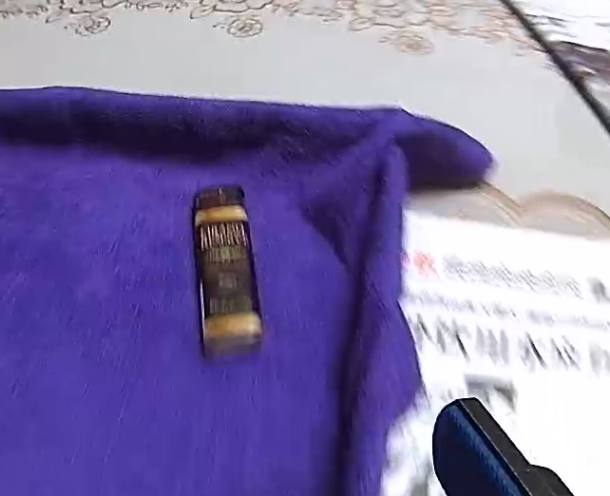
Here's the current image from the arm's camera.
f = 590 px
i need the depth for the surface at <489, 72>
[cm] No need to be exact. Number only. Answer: 35
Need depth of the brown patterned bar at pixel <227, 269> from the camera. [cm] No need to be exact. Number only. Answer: 23
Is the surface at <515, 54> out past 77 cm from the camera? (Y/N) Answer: N
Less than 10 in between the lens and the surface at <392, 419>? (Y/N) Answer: Y
